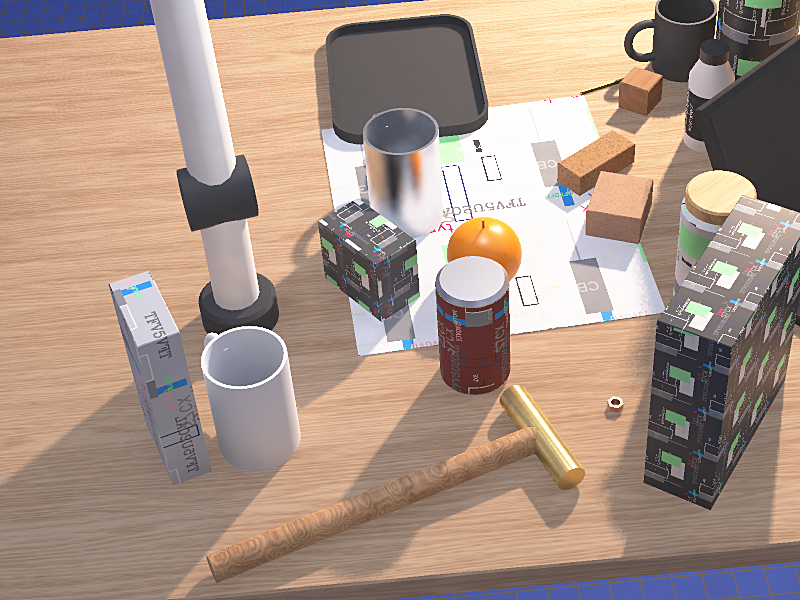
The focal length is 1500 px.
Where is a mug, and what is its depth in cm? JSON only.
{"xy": [675, 36], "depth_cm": 168.8}
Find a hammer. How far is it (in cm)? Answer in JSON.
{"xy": [413, 488], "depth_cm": 129.7}
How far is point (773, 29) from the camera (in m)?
1.597
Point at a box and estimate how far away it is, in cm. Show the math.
Pixel: (594, 161)
Endpoints: (561, 183), (631, 142)
Apparent size = sqrt((631 - 561)^2 + (183 - 142)^2) = 81 px
Physical size: about 8.8 cm
Distance from the camera = focal length * physical size / apparent size = 1500 * 8.8 / 81 = 163.0 cm
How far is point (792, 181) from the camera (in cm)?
146.7
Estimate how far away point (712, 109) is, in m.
1.389
